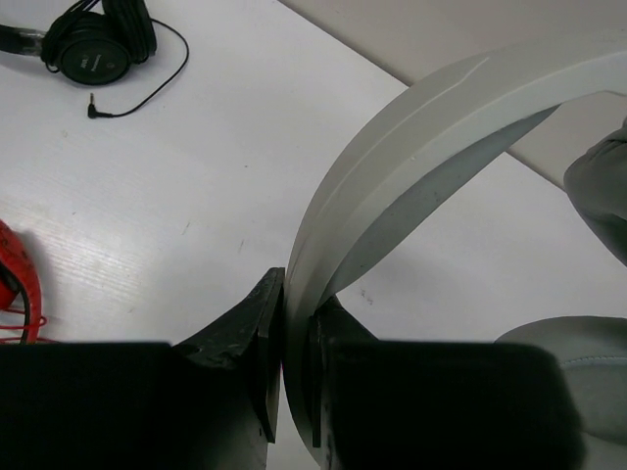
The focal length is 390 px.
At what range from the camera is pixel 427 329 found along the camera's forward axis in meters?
0.53

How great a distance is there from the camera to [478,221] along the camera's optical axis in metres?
0.59

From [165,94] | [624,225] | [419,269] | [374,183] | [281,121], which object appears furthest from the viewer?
[419,269]

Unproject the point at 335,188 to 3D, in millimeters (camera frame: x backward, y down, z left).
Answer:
(-105, -14, -6)

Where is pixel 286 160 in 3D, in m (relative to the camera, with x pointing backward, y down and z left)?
(-0.481, -0.098, 0.034)

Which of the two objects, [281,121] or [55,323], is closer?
[55,323]

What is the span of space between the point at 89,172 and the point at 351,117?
32.5 centimetres

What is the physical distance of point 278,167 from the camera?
1.562ft

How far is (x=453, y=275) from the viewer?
1.832 ft

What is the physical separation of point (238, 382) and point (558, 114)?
595 millimetres

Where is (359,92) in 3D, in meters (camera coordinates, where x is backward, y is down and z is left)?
(-0.531, -0.202, -0.063)

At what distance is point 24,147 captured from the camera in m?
0.38

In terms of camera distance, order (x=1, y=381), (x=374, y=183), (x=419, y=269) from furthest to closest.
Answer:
(x=419, y=269), (x=374, y=183), (x=1, y=381)

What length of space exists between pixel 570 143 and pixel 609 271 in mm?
296

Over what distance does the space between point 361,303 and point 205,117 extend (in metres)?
0.30

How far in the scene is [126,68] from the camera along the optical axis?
0.40 m

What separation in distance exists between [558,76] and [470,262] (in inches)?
21.06

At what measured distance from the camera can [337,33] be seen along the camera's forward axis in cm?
52.0

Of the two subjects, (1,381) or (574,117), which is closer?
(1,381)

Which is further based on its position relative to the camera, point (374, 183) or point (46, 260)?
point (46, 260)

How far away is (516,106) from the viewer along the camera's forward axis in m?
0.08

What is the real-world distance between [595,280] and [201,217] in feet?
2.22

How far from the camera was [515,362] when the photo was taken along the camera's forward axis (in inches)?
1.35
